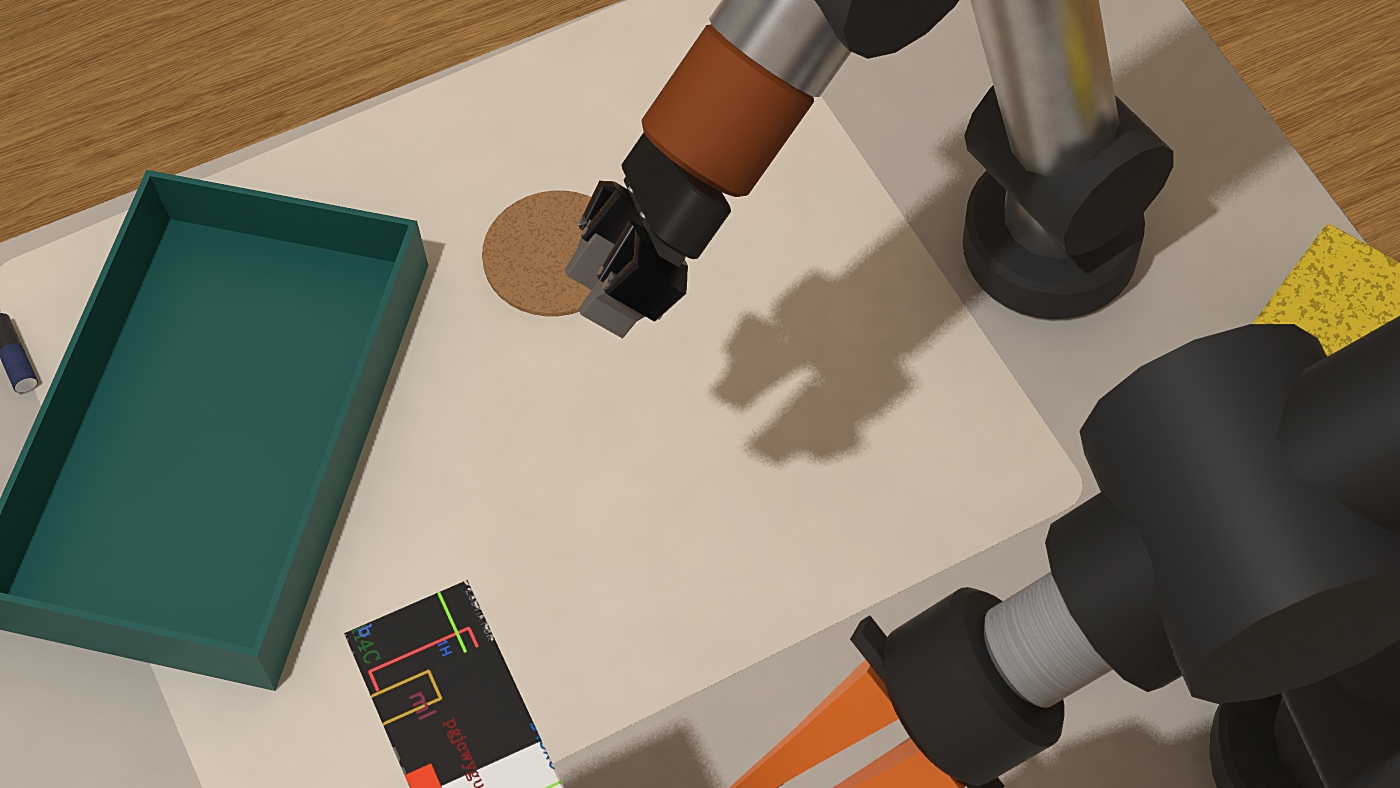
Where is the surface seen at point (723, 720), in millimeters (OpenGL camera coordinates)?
(12, -173, -1170)

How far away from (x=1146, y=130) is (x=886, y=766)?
439 mm

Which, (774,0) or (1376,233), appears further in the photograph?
(1376,233)

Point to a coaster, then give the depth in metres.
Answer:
(536,253), 1.315 metres

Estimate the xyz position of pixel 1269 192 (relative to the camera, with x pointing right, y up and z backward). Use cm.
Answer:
(34.1, 12.1, -132.5)

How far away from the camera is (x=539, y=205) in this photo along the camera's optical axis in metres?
1.332

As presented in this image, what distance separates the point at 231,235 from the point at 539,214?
185 millimetres

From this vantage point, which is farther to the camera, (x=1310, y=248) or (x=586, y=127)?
(x=586, y=127)

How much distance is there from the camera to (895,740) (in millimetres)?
1162

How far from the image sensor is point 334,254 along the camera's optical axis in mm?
1320

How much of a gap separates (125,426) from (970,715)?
603 millimetres

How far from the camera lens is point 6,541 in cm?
120.4

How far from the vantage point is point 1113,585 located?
826 millimetres

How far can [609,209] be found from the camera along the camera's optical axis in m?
1.027

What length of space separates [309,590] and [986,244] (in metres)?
0.429

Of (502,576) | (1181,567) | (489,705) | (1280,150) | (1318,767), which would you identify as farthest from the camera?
(1280,150)

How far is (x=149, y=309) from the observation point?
1.305 metres

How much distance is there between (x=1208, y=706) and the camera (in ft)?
3.825
